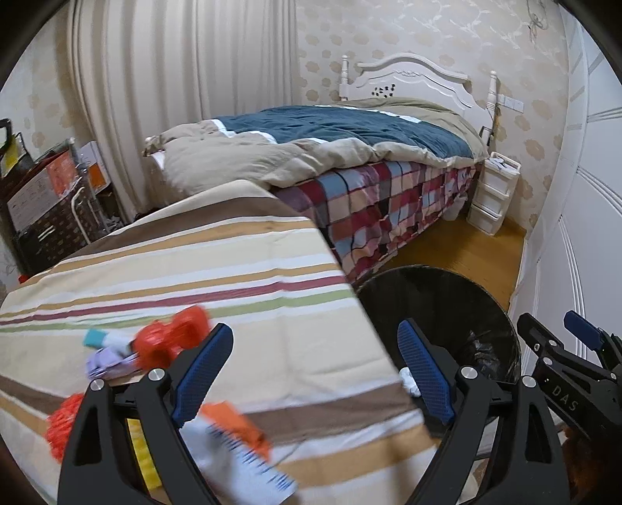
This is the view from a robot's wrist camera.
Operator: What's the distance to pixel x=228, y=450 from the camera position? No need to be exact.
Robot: 9 cm
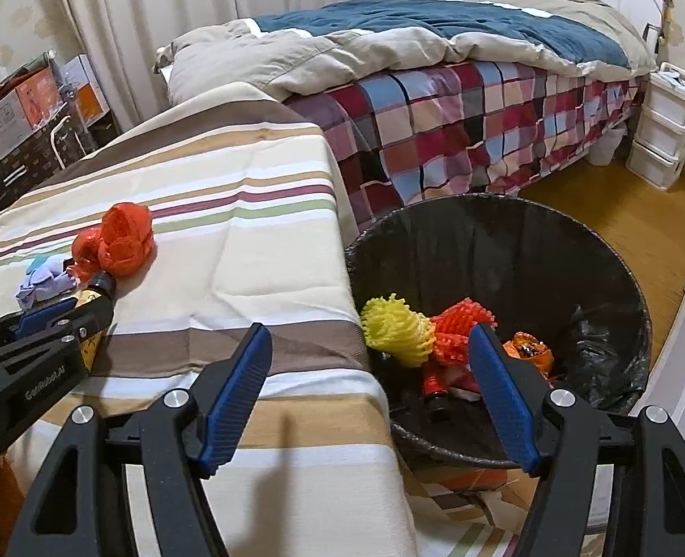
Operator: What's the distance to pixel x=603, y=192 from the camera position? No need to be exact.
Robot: 113 cm
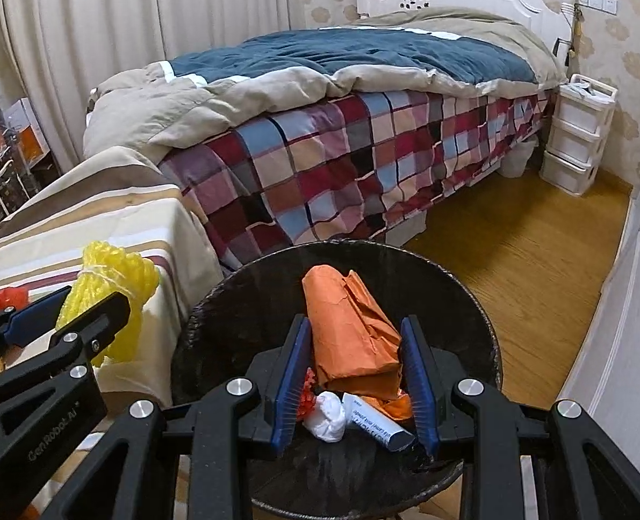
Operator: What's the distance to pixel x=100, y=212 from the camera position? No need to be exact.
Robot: 31 cm
